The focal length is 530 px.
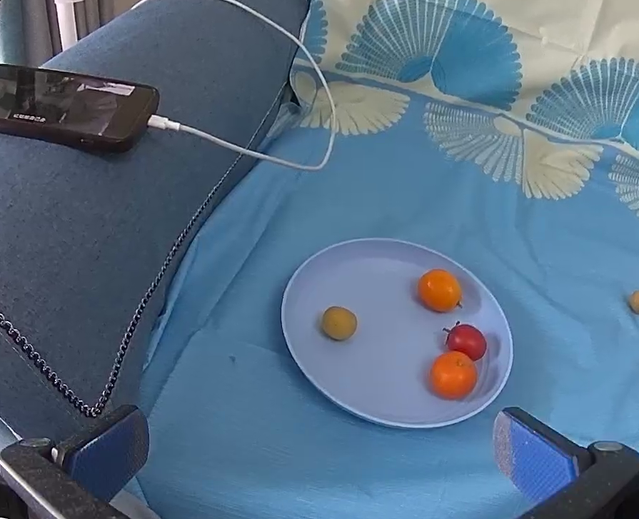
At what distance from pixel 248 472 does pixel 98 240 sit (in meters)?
0.18

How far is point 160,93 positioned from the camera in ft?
1.31

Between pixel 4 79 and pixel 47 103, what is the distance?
57 millimetres

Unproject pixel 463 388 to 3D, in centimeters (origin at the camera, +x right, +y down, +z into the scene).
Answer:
(10.9, 9.7, 38.2)

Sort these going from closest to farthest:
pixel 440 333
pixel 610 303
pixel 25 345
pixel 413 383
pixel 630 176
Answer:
pixel 25 345 → pixel 413 383 → pixel 440 333 → pixel 610 303 → pixel 630 176

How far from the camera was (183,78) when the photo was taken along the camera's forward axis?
427mm

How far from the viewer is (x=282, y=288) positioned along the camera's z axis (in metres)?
0.45

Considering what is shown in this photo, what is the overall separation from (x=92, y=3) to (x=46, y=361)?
0.87 meters

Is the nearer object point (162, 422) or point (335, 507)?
point (335, 507)

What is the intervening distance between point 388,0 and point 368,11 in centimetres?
3.0

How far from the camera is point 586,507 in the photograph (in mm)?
69

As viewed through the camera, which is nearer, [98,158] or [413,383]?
[98,158]

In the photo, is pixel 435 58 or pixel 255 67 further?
pixel 435 58

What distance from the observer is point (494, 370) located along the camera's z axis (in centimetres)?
40.3

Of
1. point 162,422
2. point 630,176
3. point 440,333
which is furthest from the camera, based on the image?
point 630,176

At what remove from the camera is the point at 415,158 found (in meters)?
0.62

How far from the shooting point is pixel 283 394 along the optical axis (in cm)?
37.9

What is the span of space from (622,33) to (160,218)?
63.4 centimetres

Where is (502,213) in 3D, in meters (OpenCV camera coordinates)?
(0.202, -0.053, 0.564)

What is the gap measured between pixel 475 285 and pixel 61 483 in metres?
0.43

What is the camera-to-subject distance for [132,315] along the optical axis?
0.36m

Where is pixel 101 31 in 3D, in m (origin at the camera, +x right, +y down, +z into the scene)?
(-0.209, -0.221, 0.448)

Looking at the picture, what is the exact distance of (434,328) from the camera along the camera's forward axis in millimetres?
440
